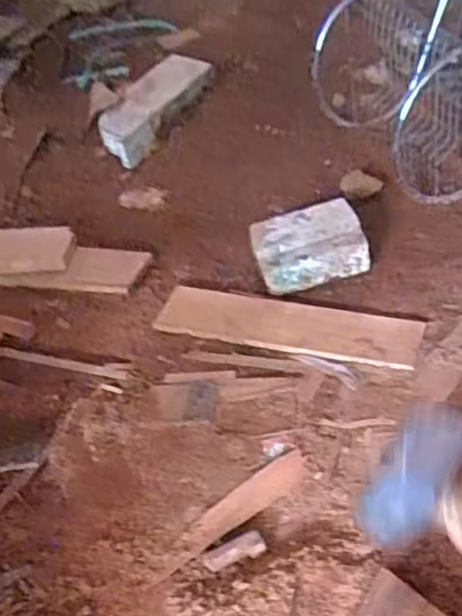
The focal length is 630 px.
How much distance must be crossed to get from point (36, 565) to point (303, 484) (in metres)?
0.34

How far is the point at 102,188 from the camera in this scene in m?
1.42

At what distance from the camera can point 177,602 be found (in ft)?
2.16

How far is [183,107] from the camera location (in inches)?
59.10

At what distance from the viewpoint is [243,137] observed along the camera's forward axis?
147.9 centimetres

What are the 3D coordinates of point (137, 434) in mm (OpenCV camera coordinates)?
(-128, 180, 888)

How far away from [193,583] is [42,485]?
0.27 metres

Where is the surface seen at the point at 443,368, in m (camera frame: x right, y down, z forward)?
(0.303, 0.084, 0.869)

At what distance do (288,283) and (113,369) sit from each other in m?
0.30

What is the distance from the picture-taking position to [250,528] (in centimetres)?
72.5

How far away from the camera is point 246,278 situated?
3.672 ft

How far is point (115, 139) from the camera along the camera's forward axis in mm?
1526

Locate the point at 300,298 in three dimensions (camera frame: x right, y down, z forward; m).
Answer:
(0.116, -0.009, 1.033)

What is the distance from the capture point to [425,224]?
111.9 centimetres

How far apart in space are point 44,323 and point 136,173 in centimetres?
53.3

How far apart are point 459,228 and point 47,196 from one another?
2.588 feet

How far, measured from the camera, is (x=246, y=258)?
45.72 inches
